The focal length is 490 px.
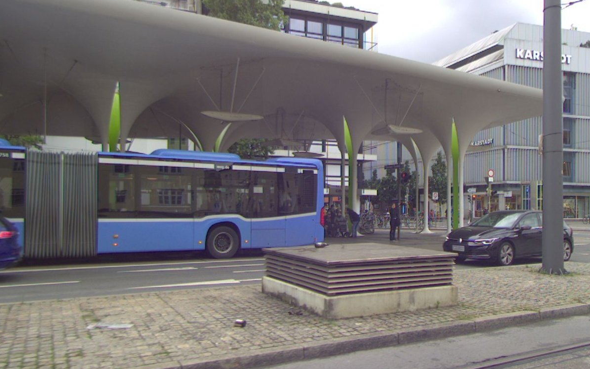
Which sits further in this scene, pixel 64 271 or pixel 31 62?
pixel 31 62

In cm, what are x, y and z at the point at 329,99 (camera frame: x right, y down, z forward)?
(182, -412, 2480)

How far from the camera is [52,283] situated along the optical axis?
343 inches

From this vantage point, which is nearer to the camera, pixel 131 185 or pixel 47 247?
pixel 47 247

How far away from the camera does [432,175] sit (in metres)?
59.4

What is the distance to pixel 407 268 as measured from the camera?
6.60m

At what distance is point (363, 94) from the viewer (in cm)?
2413

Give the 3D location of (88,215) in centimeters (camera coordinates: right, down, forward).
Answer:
(-531, 76, 1308)

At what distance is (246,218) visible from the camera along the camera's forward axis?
48.6 ft

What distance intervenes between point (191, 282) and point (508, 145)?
5419cm

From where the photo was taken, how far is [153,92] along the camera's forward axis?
19.7 m

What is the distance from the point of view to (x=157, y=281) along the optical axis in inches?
351

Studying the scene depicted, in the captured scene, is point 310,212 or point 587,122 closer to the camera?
point 310,212

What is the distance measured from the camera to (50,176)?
506 inches

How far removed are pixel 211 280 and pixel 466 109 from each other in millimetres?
18409

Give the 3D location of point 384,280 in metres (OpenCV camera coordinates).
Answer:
(1.15, 1.18, 6.13)

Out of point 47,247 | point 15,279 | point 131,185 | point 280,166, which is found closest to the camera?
point 15,279

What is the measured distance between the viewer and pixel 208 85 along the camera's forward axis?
22.0 m

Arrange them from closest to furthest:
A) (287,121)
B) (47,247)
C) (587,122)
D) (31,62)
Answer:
(47,247), (31,62), (287,121), (587,122)

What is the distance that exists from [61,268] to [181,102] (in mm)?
13973

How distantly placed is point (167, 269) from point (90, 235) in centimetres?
338

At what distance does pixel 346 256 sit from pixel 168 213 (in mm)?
9078

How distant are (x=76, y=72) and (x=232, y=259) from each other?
947 cm
